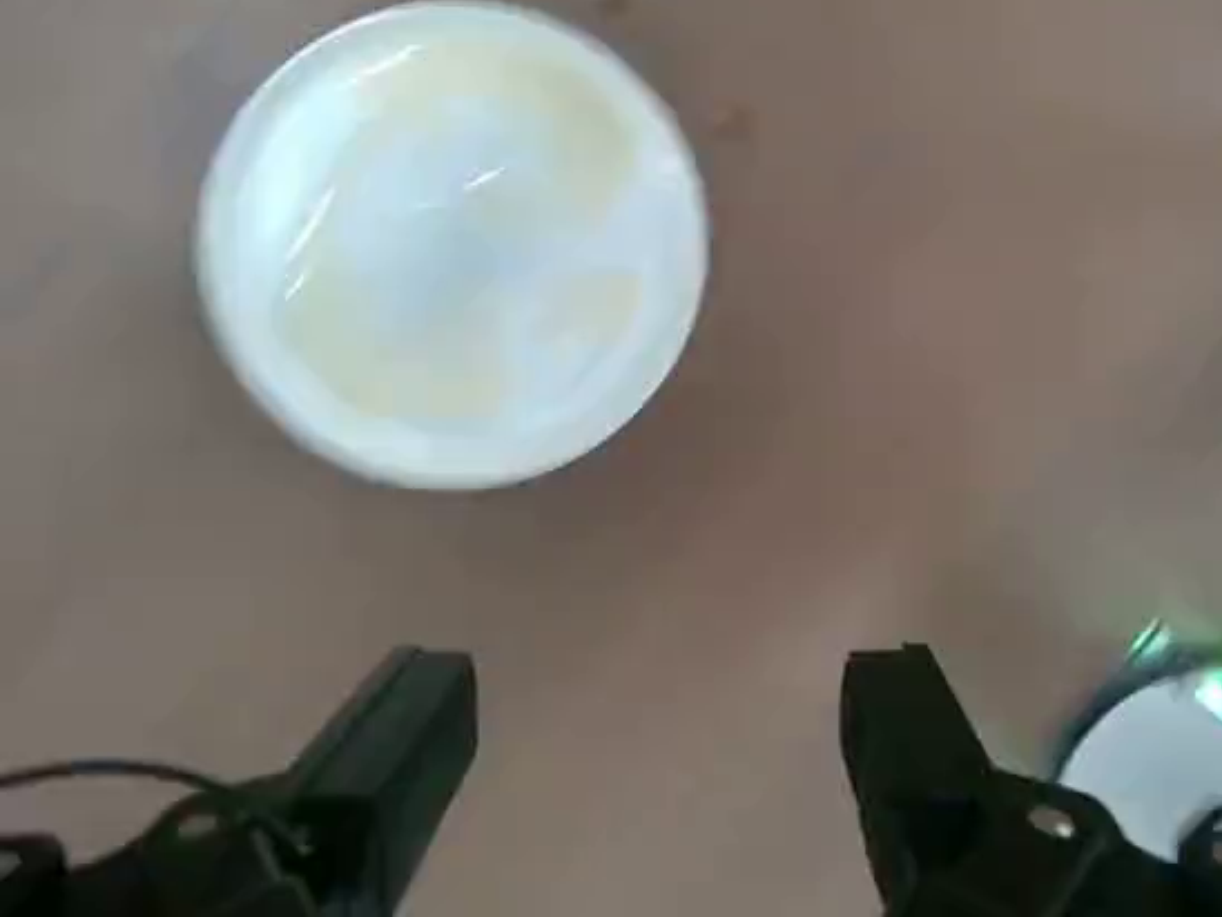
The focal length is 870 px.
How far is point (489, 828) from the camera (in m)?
0.439
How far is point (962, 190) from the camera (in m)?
0.423
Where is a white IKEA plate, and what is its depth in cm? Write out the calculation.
Pixel: (453, 230)
Opposite edges: (276, 421), (628, 69)
Size in the image = √((628 − 276)² + (421 − 69)²) = 498 px
Real size ≈ 18.8 cm
Distance from the camera = focal length × real size ÷ size in the image = 870 × 18.8 ÷ 498 = 32.8 cm
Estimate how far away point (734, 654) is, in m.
0.463
